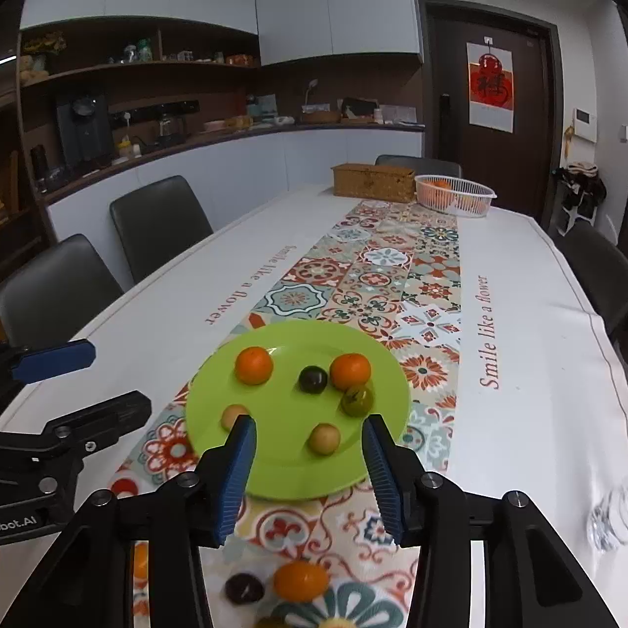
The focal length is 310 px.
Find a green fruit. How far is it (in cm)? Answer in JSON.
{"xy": [358, 400], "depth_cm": 26.5}
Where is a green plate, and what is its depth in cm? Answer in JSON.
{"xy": [286, 471], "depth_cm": 23.2}
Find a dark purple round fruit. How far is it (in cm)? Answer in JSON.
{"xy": [243, 589], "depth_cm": 15.1}
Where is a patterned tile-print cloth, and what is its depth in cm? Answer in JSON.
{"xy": [382, 272], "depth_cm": 49.4}
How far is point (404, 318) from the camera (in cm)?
39.4
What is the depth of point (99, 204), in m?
0.779
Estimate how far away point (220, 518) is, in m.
0.070
